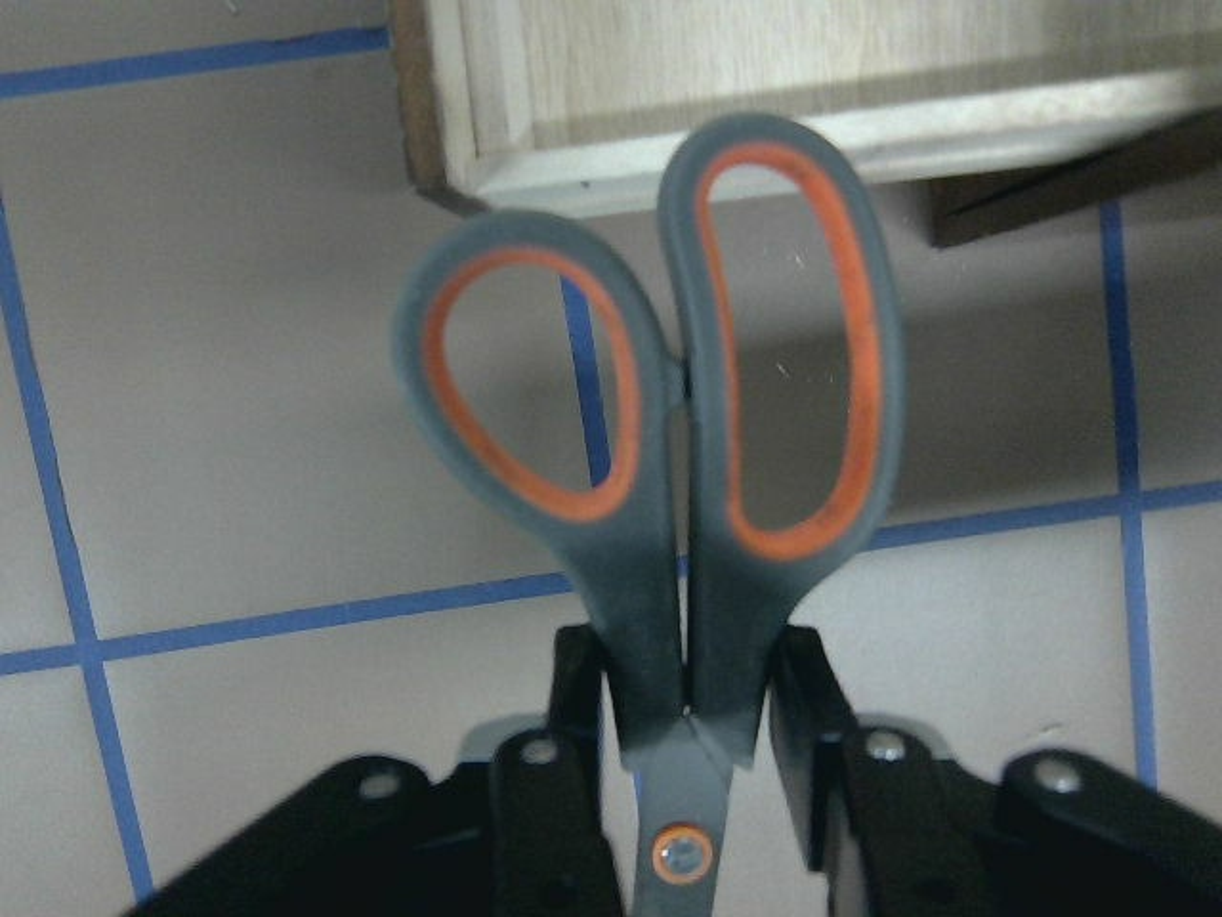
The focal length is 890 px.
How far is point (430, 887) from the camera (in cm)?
10.2
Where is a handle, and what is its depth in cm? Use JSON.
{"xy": [745, 597], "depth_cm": 14.4}
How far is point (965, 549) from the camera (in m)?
0.404
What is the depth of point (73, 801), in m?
0.401
